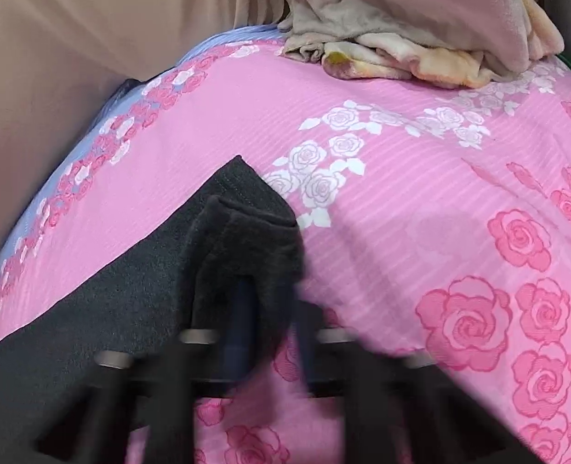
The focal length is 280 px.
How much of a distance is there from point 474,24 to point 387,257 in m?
0.232

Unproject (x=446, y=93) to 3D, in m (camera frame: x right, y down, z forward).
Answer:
(0.153, -0.125, 0.210)

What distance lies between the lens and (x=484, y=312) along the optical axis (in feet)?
0.282

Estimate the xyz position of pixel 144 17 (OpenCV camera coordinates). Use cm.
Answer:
(-18.2, -27.7, 25.5)

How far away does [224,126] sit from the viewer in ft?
0.691

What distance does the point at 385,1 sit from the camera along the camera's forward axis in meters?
0.189

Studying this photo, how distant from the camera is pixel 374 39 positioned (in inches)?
8.38

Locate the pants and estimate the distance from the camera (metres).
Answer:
[123,291], 0.166 metres

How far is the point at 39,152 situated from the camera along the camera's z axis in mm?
331

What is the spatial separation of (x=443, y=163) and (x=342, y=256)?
0.073m

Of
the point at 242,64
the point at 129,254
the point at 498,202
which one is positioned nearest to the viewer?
the point at 498,202

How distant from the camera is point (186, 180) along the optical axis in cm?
19.6

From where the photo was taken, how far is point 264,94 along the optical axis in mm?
213

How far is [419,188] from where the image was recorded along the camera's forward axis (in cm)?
12.4

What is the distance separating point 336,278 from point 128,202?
0.188m

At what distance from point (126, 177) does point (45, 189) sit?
29.2cm

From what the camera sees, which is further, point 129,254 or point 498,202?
point 129,254

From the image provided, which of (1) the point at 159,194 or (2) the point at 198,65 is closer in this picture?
(1) the point at 159,194
